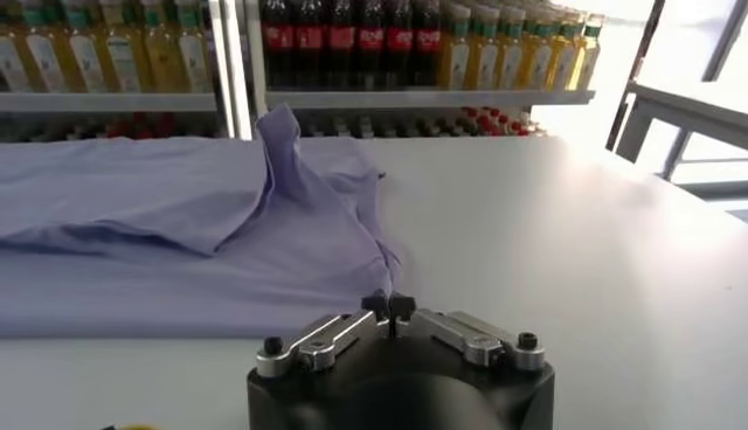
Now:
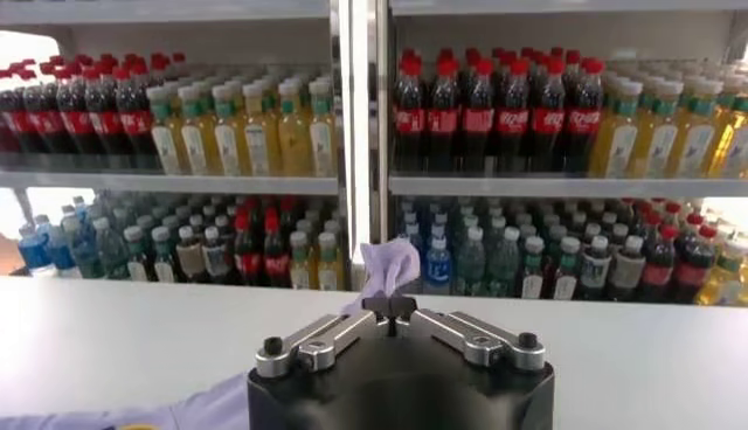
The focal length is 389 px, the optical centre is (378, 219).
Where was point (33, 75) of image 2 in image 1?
out of view
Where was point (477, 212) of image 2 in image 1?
[349, 128]
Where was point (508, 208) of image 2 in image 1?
[378, 125]
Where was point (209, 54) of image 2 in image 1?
out of view
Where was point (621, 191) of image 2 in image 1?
[461, 101]
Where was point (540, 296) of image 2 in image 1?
hidden
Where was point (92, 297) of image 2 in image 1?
out of view
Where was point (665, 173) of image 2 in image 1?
[492, 86]
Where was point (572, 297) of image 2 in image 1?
hidden
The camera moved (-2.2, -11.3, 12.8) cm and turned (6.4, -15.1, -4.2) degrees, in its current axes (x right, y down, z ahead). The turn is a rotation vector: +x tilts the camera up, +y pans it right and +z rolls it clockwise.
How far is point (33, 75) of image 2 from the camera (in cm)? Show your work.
In image 1: out of view, so can't triangulate
Depth by eye ≈ 91.7 cm
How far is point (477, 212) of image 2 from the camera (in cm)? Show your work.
In image 1: (349, 128)
Lens distortion: small
Corrected for the turn = (349, 128) rotated by (-6.4, 15.1, 4.2) degrees = (457, 174)
Parallax in y = 174 − 212 = -38 px
Pixels from centre = 174 − 219 = -45 px
Depth = (focal length × move down − pixels from centre × move ahead) / parallax = (389 × (-11.3) − (-45) × 12.8) / (-38) = (-4395.7 − (-576)) / (-38) = -3819.7 / (-38) = 100.5 cm
